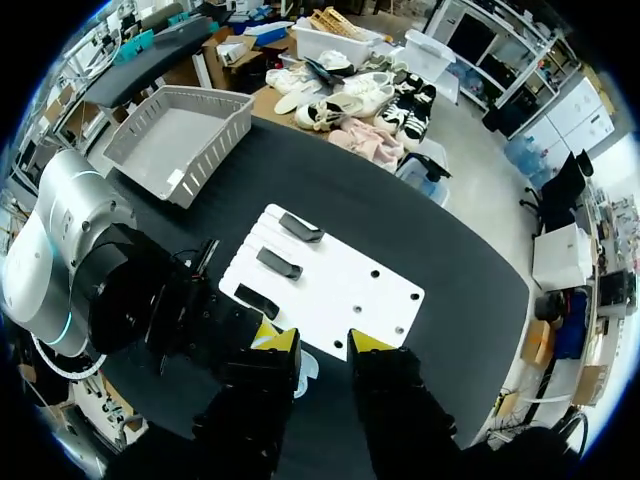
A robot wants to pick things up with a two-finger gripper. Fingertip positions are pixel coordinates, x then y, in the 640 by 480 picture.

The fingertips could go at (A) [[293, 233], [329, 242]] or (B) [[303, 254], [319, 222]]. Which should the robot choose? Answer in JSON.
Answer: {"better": "B", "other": "slips"}

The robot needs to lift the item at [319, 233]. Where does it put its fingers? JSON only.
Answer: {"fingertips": [[293, 243], [307, 221]]}

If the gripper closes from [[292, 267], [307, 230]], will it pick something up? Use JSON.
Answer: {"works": false, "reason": "finger_hits_object"}

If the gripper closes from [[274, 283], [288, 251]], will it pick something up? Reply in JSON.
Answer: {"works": true}

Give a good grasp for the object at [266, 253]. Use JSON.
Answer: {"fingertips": [[272, 278], [287, 253]]}

